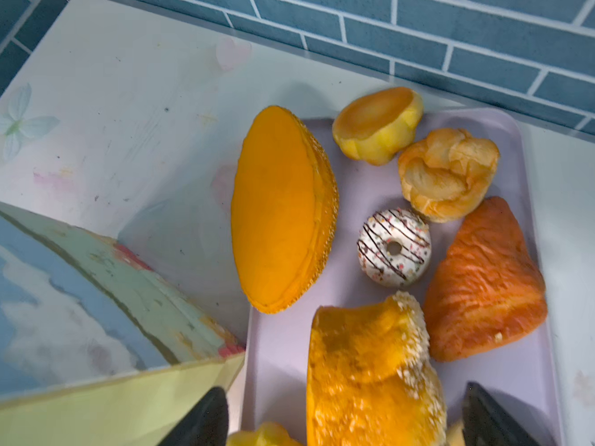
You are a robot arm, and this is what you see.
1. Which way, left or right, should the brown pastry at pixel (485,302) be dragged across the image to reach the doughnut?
left
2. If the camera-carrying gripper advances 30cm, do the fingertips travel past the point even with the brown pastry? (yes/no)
yes
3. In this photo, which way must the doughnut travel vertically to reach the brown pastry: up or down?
down
